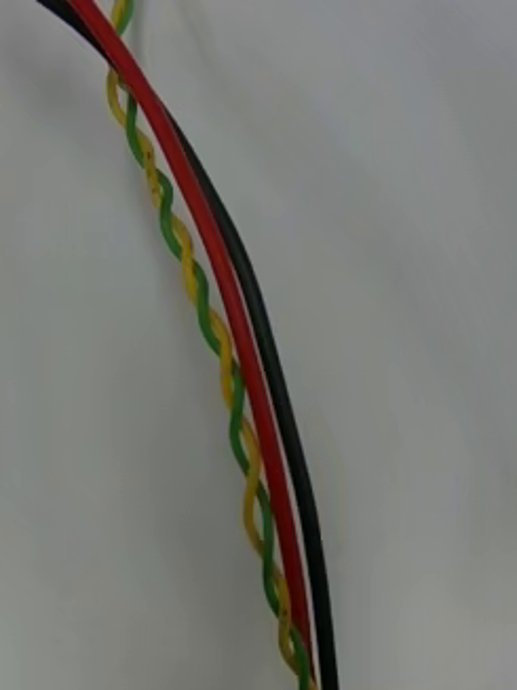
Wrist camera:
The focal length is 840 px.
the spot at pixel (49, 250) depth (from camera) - 123mm
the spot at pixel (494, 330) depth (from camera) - 114mm
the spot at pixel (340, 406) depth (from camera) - 120mm
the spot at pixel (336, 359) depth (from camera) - 118mm
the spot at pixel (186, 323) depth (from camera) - 121mm
